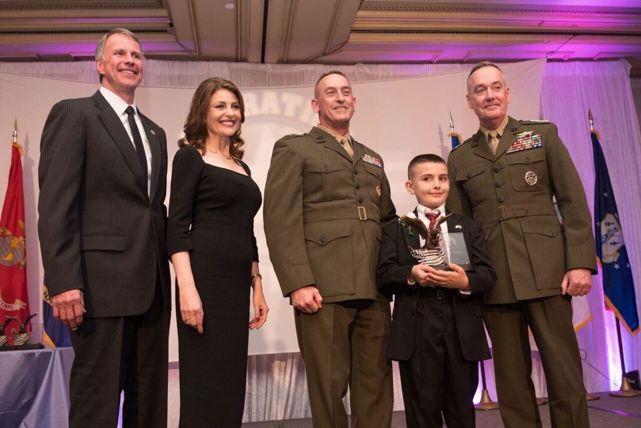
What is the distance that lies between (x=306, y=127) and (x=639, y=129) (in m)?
3.95

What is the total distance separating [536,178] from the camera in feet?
7.83

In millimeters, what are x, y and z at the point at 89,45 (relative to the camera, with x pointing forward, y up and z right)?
(5035, 1553, -2130)

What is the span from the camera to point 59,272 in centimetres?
160

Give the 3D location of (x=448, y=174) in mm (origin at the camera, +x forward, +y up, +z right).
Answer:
(2498, 182, 584)

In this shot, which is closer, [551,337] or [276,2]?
[551,337]

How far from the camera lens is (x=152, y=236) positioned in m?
1.82

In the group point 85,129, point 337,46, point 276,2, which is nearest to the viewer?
point 85,129

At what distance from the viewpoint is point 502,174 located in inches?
94.9

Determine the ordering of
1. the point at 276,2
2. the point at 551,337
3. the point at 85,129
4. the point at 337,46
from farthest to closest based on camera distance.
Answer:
the point at 337,46 → the point at 276,2 → the point at 551,337 → the point at 85,129

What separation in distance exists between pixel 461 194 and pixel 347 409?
3.01 metres

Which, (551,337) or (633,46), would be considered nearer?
(551,337)

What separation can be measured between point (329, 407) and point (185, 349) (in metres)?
0.63

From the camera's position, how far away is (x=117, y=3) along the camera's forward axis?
4574 millimetres

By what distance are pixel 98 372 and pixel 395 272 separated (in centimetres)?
111

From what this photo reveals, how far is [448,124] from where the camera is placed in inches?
198

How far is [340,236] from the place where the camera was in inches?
88.4

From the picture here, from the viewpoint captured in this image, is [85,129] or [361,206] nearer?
[85,129]

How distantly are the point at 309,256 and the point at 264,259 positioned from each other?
247 cm

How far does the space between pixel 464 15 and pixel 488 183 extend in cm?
314

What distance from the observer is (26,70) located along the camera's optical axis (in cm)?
515

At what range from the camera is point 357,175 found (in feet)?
7.79

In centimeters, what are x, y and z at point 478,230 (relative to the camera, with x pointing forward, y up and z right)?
(228, -7, 66)
